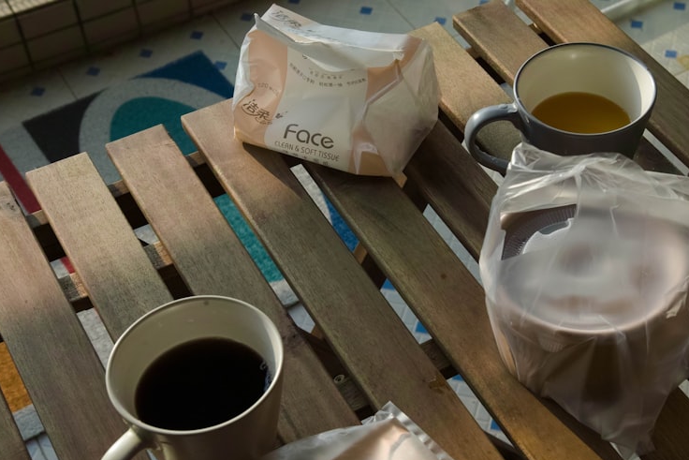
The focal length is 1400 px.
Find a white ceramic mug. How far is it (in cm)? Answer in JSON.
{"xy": [188, 445], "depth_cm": 73.9}
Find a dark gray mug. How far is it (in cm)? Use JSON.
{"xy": [570, 79], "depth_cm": 94.2}
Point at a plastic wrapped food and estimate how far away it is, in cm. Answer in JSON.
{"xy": [620, 282], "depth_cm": 80.3}
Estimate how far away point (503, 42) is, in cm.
104.9
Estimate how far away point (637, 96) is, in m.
0.922
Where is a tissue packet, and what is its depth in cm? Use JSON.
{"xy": [333, 93], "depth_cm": 94.9}
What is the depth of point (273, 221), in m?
0.942
